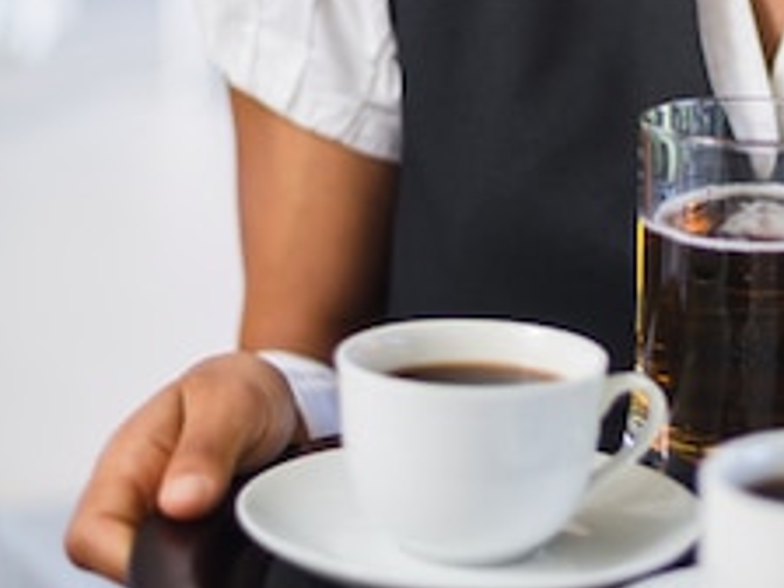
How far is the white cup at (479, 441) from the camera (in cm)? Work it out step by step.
Opposite edges: (339, 427), (668, 427)
Physical size ≈ 11.5 cm
Size in the image = 668 - 339 = 329 px
Focal length ≈ 2520 px
Distance = focal length * physical size / size in the image = 2520 * 11.5 / 329 = 88.1 cm
